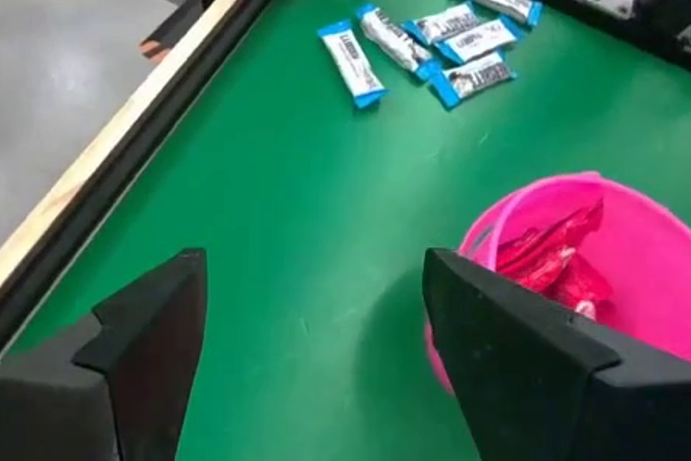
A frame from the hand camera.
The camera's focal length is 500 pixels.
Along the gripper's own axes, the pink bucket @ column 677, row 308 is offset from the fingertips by 225 millimetres right, 111 millimetres down and 154 millimetres forward.
